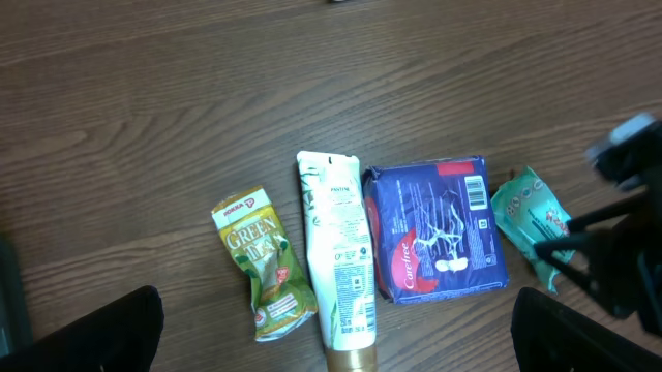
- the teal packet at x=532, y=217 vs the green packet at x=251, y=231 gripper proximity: The green packet
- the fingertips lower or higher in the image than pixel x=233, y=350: Higher
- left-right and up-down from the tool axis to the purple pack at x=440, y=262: Right: 99 millimetres, then down: 125 millimetres
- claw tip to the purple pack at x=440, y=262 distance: 236 millimetres
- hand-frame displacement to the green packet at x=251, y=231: Left: 71 millimetres, then down: 96 millimetres, then forward: 181 millimetres
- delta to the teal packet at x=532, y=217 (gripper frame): Right: 199 millimetres, then down: 101 millimetres, then forward: 214 millimetres
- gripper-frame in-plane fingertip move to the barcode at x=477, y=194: Right: 139 millimetres, then down: 75 millimetres
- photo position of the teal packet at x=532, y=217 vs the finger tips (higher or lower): Higher
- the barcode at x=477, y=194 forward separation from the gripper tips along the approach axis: 213 millimetres
